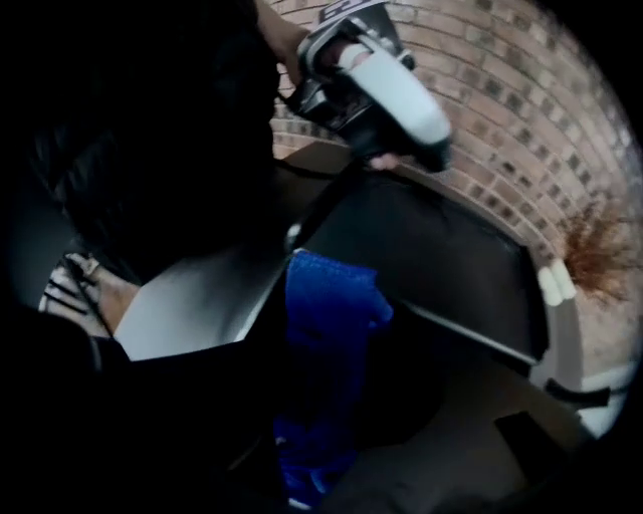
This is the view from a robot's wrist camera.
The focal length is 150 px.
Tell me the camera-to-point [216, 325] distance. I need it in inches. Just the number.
5.4
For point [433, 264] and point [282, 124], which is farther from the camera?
point [282, 124]
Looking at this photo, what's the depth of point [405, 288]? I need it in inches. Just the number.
3.4
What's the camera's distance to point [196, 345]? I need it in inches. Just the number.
4.9
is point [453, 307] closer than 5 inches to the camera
yes
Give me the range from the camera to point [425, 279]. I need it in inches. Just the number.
3.5
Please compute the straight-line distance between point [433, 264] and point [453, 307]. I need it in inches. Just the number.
1.3
